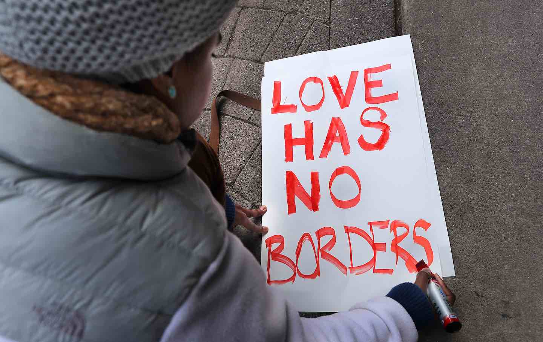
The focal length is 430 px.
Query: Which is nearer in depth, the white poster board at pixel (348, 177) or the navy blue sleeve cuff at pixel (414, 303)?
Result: The navy blue sleeve cuff.
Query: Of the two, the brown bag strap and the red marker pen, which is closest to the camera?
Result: The red marker pen.
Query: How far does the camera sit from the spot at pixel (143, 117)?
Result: 18.8 in.
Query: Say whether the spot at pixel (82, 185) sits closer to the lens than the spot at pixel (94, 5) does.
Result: Nope.
